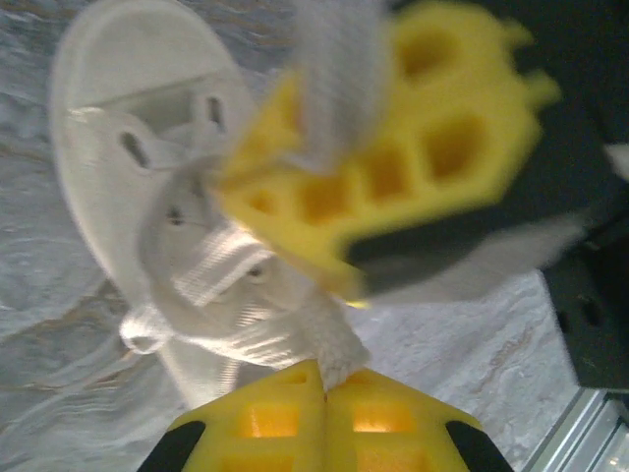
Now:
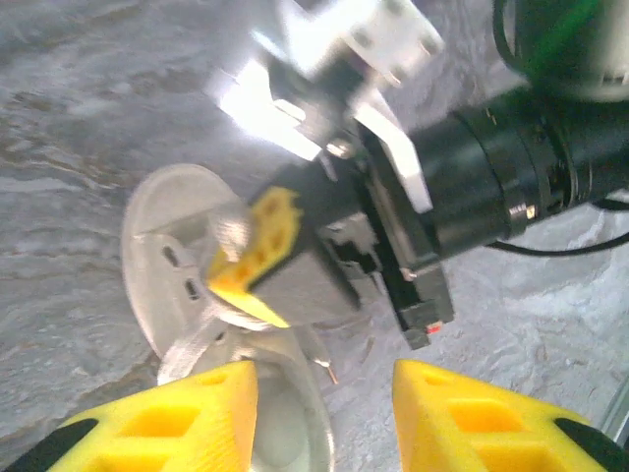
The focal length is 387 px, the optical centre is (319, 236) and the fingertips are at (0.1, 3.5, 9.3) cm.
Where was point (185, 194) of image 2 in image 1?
[156, 47]
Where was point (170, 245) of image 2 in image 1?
[133, 131]
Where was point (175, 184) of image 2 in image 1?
[139, 28]
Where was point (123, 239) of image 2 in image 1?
[52, 111]
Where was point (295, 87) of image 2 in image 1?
out of view
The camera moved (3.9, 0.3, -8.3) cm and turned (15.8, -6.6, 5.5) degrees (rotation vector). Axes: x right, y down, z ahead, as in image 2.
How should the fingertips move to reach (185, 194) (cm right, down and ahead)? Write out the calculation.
Match in image 1: (156, 47)
Lens distortion: small
Without the rotation = (156, 47) rotated by (-15.8, 6.6, -5.5) degrees = (207, 183)
Parallax in x = 207 - 185 = 22 px
Pixels from centre = 207 - 319 = -112 px
Depth = (focal length * move right - pixels from centre * move ahead) / parallax = (387 * 3.9 - (-112) * (-8.3)) / 22 = (1509.3 - 929.6) / 22 = 579.7 / 22 = 26.4 cm
Right of the camera = (x - centre x) * depth / focal length = (185 - 319) * 26.4 / 387 = -9.1 cm
Down from the camera = (y - centre y) * depth / focal length = (194 - 236) * 26.4 / 387 = -2.9 cm
Offset = (right, down, depth) - fingertips = (-9.1, -2.9, 26.4) - (0.1, 3.5, 9.3) = (-9.2, -6.4, 17.1) cm
Between the fingers? no
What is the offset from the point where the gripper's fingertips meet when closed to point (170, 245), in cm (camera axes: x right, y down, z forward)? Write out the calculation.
Match in image 1: (133, 131)
Lens distortion: small
Without the rotation = (133, 131) rotated by (-15.8, 6.6, -5.5) degrees = (186, 257)
Parallax in x = 186 - 170 = 16 px
Pixels from centre = 186 - 319 = -133 px
Depth = (focal length * move right - pixels from centre * move ahead) / parallax = (387 * 3.9 - (-133) * (-8.3)) / 16 = (1509.3 - 1103.9) / 16 = 405.4 / 16 = 25.3 cm
Right of the camera = (x - centre x) * depth / focal length = (170 - 319) * 25.3 / 387 = -9.7 cm
Down from the camera = (y - centre y) * depth / focal length = (245 - 236) * 25.3 / 387 = 0.6 cm
Offset = (right, down, depth) - fingertips = (-9.7, 0.6, 25.3) - (0.1, 3.5, 9.3) = (-9.8, -2.9, 16.0) cm
Between the fingers? no
